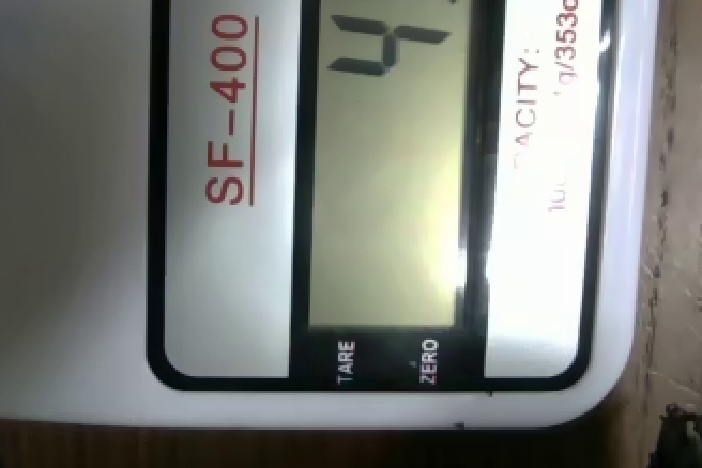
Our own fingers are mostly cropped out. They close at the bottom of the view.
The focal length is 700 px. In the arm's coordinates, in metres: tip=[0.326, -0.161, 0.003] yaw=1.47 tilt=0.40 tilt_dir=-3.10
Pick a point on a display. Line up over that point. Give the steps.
Display: pixel (392, 112)
Spot straight below the gripper: (324, 436)
Gap right in the image ≈ 0.009 m
Gap up in the image ≈ 0.047 m
Image right, in the arm's axes = (cos(yaw), sin(yaw)) = (cos(1.47), sin(1.47)) = (0.101, 0.995)
Image up, in the arm's axes = (-sin(yaw), cos(yaw)) = (-0.995, 0.101)
Move = gap right · image right + gap up · image up = 0.009 · (0.101, 0.995) + 0.047 · (-0.995, 0.101) = (-0.046, 0.014) m
Target = tip + move = (0.326, -0.161) + (-0.046, 0.014) = (0.280, -0.147) m
Distance to move = √((-0.046)² + 0.014²) = 0.048 m
Lined up to begin with (within 0.02 m)? 0.048 ≥ 0.02, so no
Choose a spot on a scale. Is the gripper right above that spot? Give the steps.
Scale: pixel (26, 88)
Spot straight below the gripper: (324, 436)
Gap right in the image ≈ -0.036 m
Gap up in the image ≈ 0.050 m
Image right, in the arm's axes = (cos(yaw), sin(yaw)) = (cos(1.47), sin(1.47)) = (0.101, 0.995)
Image up, in the arm's axes = (-sin(yaw), cos(yaw)) = (-0.995, 0.101)
Move = gap right · image right + gap up · image up = -0.036 · (0.101, 0.995) + 0.050 · (-0.995, 0.101) = (-0.053, -0.031) m
Target = tip + move = (0.326, -0.161) + (-0.053, -0.031) = (0.273, -0.192) m
Distance to move = √((-0.053)² + (-0.031)²) = 0.061 m
Lined up (within 0.02 m)? 0.061 ≥ 0.02, so no
